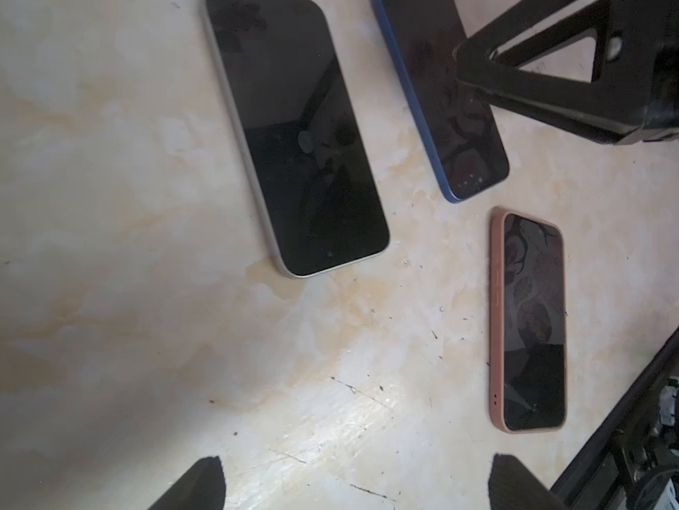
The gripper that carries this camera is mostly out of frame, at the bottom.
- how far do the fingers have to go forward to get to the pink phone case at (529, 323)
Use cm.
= 15.9
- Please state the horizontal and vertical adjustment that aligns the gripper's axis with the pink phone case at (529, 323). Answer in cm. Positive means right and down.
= (13.4, 5.8)
